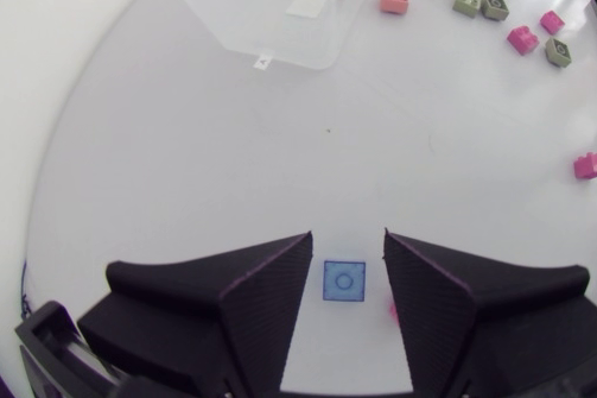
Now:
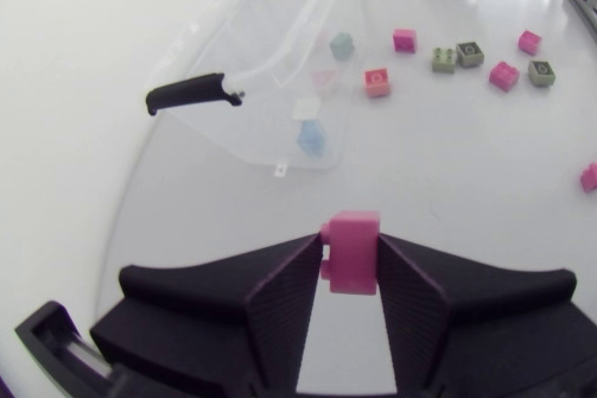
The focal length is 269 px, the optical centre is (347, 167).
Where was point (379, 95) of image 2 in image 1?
[393, 12]
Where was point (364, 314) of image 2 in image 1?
[332, 246]
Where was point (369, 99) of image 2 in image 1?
[381, 13]
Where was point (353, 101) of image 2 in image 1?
[362, 9]
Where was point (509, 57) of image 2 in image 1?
[531, 26]
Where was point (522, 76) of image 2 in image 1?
[539, 48]
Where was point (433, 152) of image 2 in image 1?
[439, 85]
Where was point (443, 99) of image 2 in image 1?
[458, 38]
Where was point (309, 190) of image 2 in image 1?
[291, 90]
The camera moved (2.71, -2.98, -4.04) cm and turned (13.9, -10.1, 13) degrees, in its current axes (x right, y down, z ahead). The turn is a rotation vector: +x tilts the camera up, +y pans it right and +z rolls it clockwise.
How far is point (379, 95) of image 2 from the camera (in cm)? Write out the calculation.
In image 1: (393, 12)
Lens distortion: too large to triangulate
Depth ~ 34.6 cm
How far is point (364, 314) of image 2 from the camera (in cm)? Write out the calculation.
In image 1: (332, 246)
Lens distortion: too large to triangulate
Depth ~ 23.2 cm
